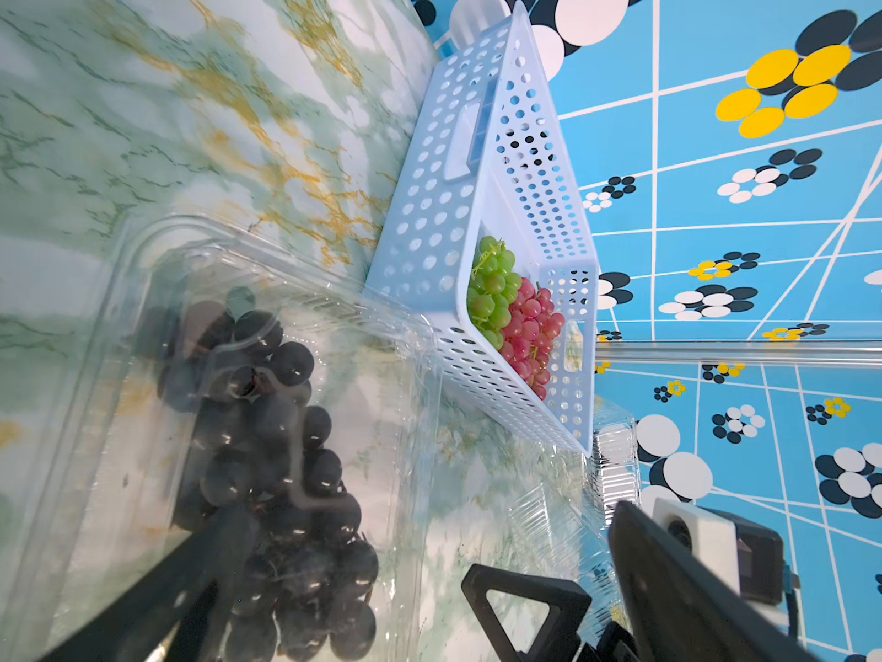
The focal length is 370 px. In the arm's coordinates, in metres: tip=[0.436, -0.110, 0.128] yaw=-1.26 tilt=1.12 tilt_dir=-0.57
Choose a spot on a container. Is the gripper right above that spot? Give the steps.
Container: pixel (159, 444)
Spot straight below the gripper: (206, 466)
Error right in the image ≈ -0.013 m
Error up in the image ≈ 0.008 m
Image right, in the arm's axes = (cos(yaw), sin(yaw)) = (cos(-1.26), sin(-1.26)) = (0.306, -0.952)
Image up, in the arm's axes = (-sin(yaw), cos(yaw)) = (0.952, 0.306)
Move = error right · image right + error up · image up = -0.013 · (0.306, -0.952) + 0.008 · (0.952, 0.306) = (0.004, 0.015) m
Target = tip + move = (0.436, -0.110) + (0.004, 0.015) = (0.440, -0.095) m
Length of the move = √(0.004² + 0.015²) = 0.016 m
Lined up (within 0.02 m)? 0.016 < 0.02, so yes
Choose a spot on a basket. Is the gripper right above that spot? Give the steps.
Basket: pixel (475, 187)
Spot straight below the gripper: (206, 466)
Error right in the image ≈ 0.095 m
Error up in the image ≈ 0.128 m
Image right, in the arm's axes = (cos(yaw), sin(yaw)) = (cos(-1.26), sin(-1.26)) = (0.306, -0.952)
Image up, in the arm's axes = (-sin(yaw), cos(yaw)) = (0.952, 0.306)
Move = error right · image right + error up · image up = 0.095 · (0.306, -0.952) + 0.128 · (0.952, 0.306) = (0.151, -0.051) m
Target = tip + move = (0.436, -0.110) + (0.151, -0.051) = (0.587, -0.161) m
Length of the move = √(0.151² + (-0.051)²) = 0.159 m
Lined up (within 0.02 m)? 0.159 ≥ 0.02, so no
